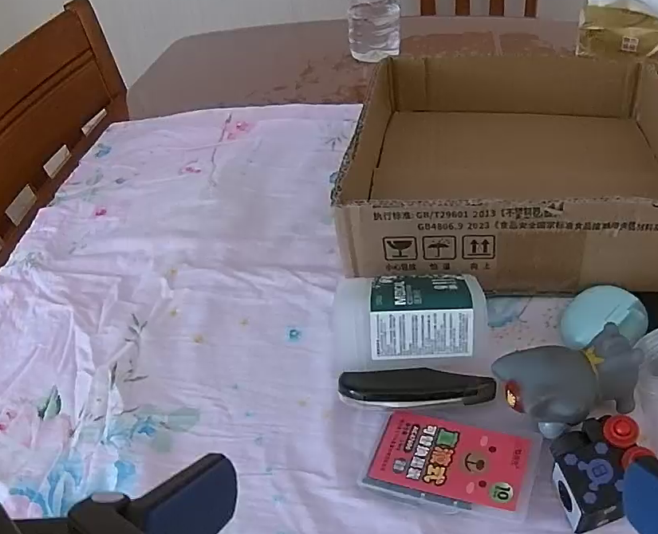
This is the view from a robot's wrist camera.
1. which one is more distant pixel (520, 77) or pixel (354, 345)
Pixel (520, 77)
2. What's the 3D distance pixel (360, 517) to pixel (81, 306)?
267 mm
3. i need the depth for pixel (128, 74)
1610 mm
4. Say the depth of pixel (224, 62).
751 mm
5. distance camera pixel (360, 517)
281 mm
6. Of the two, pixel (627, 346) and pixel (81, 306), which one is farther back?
Pixel (81, 306)
